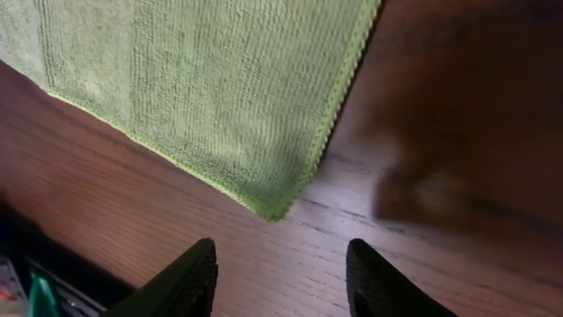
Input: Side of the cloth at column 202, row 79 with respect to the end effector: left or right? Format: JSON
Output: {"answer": "left"}
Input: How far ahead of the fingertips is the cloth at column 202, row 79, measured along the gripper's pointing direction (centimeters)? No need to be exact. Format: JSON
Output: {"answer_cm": 5}
